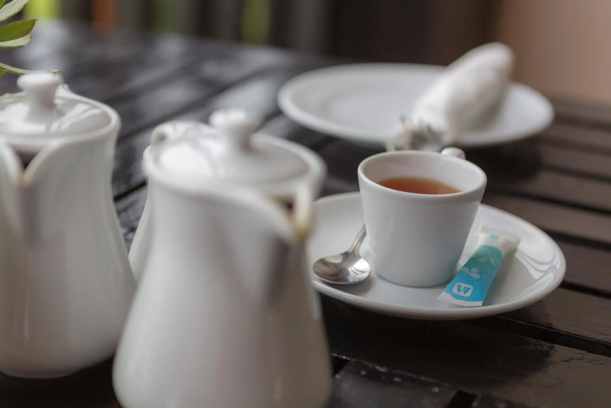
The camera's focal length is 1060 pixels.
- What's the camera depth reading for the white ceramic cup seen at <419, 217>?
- 0.611 m
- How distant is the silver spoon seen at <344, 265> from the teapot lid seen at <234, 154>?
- 0.191 m
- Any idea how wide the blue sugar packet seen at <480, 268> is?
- 0.019 m
